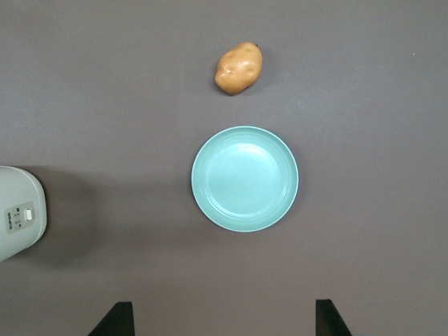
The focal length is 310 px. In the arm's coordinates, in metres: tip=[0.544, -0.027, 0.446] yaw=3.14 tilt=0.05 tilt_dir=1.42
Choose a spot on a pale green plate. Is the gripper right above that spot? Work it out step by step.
Pale green plate: at (245, 179)
Where the gripper would land: (244, 180)
Offset right in the picture ≈ 0.002 m
Offset up in the picture ≈ 0.003 m
Picture right, in the arm's axes = (cos(yaw), sin(yaw)) = (cos(3.14), sin(3.14)) = (-1.000, 0.002)
Picture up, in the arm's axes = (-sin(yaw), cos(yaw)) = (-0.002, -1.000)
Move = offset right × picture right + offset up × picture up = 0.002 × (-1.000, 0.002) + 0.003 × (-0.002, -1.000) = (-0.002, -0.003) m
Target = tip + move = (0.544, -0.027) + (-0.002, -0.003) = (0.542, -0.030) m
Distance to move = √((-0.002)² + (-0.003)²) = 0.004 m
Lined up (within 0.02 m)? 0.004 < 0.02, so yes
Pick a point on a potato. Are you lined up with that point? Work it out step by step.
Potato: at (238, 68)
Where the gripper would land: (244, 180)
Offset right in the picture ≈ -0.004 m
Offset up in the picture ≈ 0.194 m
Picture right, in the arm's axes = (cos(yaw), sin(yaw)) = (cos(3.14), sin(3.14)) = (-1.000, 0.002)
Picture up, in the arm's axes = (-sin(yaw), cos(yaw)) = (-0.002, -1.000)
Move = offset right × picture right + offset up × picture up = -0.004 × (-1.000, 0.002) + 0.194 × (-0.002, -1.000) = (0.004, -0.194) m
Target = tip + move = (0.544, -0.027) + (0.004, -0.194) = (0.548, -0.221) m
Distance to move = √(0.004² + (-0.194)²) = 0.194 m
Lined up (within 0.02 m)? 0.194 ≥ 0.02, so no
